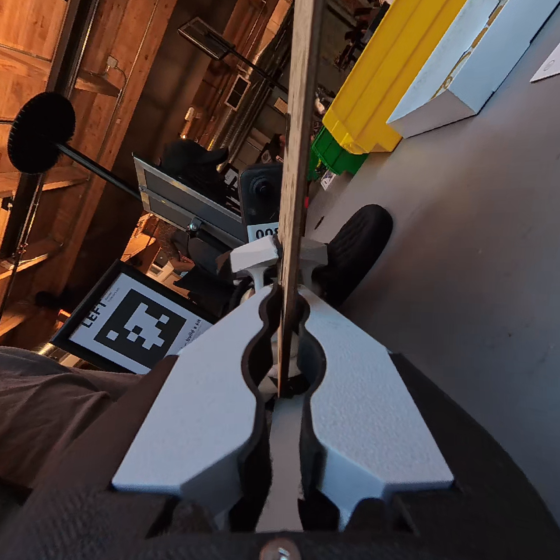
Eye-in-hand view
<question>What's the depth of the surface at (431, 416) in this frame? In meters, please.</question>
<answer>About 0.074 meters from the camera.</answer>
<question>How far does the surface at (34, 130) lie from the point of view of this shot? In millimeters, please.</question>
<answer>The depth is 1698 millimeters.</answer>
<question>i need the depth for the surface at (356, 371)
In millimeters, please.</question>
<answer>Looks like 87 millimeters.</answer>
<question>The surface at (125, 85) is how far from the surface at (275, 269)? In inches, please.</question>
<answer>It's about 217.9 inches.</answer>
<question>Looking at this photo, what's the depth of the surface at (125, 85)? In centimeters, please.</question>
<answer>It's about 480.7 centimeters away.</answer>
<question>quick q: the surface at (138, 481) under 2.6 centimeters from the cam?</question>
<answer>nope</answer>
